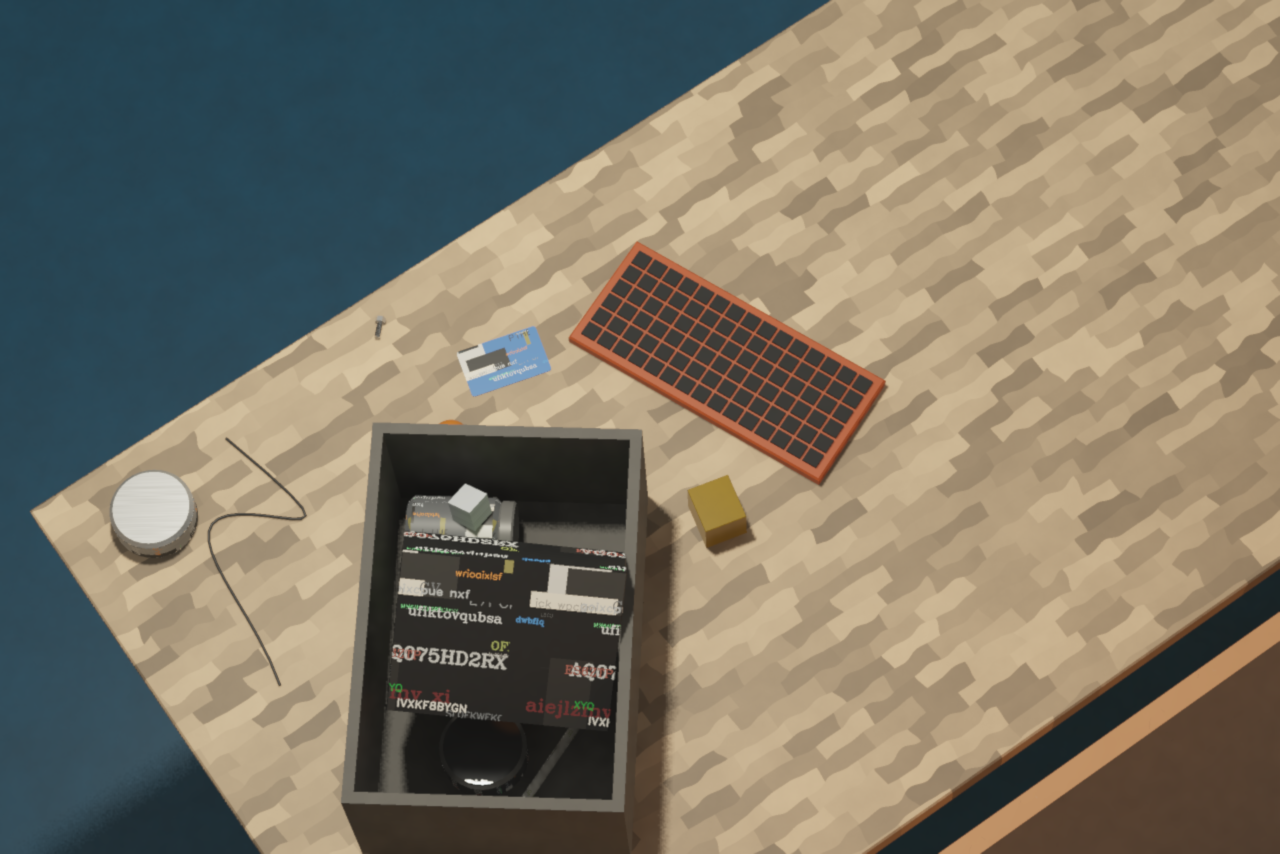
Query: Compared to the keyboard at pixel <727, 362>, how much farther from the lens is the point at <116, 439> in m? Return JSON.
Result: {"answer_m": 0.92}
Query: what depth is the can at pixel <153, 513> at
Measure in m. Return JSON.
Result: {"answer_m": 3.22}
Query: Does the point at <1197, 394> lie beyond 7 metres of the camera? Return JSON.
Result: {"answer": false}
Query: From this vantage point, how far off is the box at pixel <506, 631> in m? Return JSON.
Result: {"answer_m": 2.99}
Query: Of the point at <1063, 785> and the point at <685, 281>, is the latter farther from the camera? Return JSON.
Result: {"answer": true}
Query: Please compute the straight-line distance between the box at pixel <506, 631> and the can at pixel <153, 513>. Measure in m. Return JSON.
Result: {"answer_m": 0.44}
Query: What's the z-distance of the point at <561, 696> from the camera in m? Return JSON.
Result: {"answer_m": 3.01}
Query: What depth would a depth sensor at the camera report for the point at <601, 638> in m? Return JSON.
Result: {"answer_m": 3.00}
